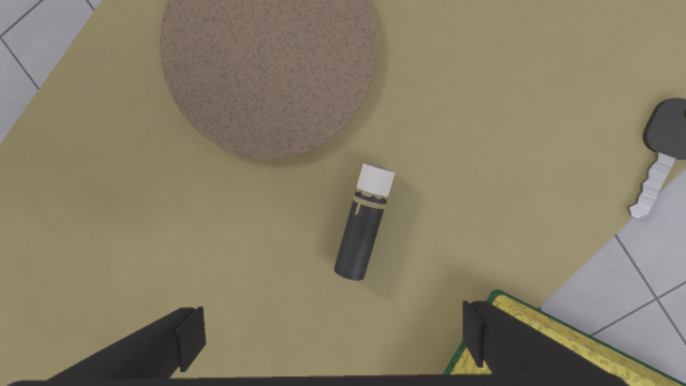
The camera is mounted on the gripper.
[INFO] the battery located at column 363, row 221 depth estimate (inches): 6.6
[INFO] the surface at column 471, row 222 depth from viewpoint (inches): 7.0
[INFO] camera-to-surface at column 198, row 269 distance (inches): 7.5
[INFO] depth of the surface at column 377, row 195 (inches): 6.5
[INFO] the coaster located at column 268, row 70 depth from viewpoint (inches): 6.8
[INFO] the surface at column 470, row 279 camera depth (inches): 7.2
